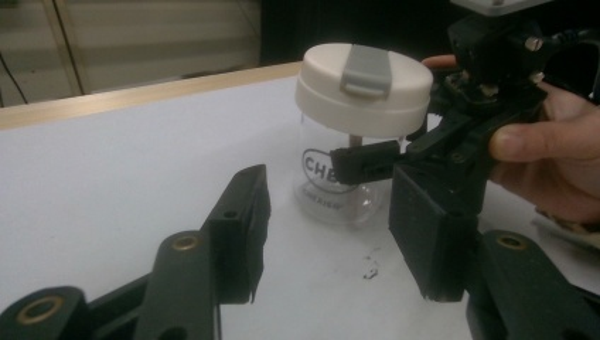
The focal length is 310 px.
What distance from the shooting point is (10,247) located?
0.621 ft

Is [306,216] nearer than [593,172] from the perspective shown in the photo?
No

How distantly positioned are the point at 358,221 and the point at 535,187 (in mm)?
121

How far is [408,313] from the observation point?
0.605ft

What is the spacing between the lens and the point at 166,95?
0.437 metres

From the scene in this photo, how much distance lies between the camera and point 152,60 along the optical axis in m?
1.509

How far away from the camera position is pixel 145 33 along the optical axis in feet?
4.646

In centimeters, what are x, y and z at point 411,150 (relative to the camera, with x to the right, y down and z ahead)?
(5.9, -1.0, 16.3)

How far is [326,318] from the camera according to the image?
17.6 cm

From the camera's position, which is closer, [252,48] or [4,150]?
[4,150]

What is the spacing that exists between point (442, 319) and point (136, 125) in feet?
1.043

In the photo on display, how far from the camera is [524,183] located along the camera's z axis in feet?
0.690

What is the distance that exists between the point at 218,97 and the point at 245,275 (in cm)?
35.4

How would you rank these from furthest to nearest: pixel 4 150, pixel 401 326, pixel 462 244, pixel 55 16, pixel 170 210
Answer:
pixel 55 16 → pixel 4 150 → pixel 170 210 → pixel 401 326 → pixel 462 244

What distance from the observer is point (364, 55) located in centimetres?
18.7

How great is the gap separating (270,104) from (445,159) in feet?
0.901

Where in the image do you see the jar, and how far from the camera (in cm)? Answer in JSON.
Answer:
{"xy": [361, 91], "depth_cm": 15.3}

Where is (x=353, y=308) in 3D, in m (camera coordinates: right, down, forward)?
(0.032, 0.082, 0.183)
